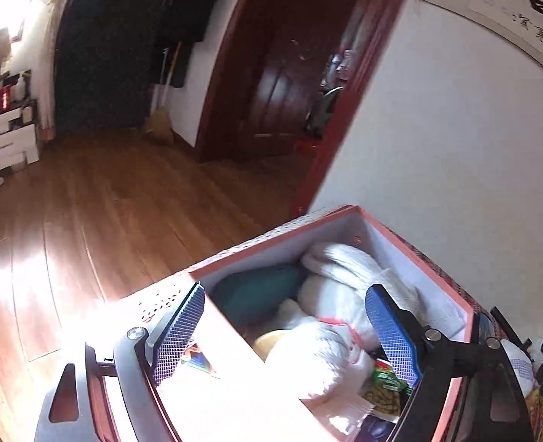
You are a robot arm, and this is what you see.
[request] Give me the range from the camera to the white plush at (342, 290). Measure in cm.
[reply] About 26.1 cm.
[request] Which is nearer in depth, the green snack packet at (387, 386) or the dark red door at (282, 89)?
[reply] The green snack packet.
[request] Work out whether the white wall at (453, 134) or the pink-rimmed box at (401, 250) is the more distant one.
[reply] The white wall.
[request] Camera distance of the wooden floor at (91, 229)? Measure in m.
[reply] About 0.748 m.
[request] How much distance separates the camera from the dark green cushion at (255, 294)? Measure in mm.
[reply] About 237 mm.
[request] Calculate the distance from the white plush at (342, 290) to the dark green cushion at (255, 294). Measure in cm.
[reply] About 10.4 cm.
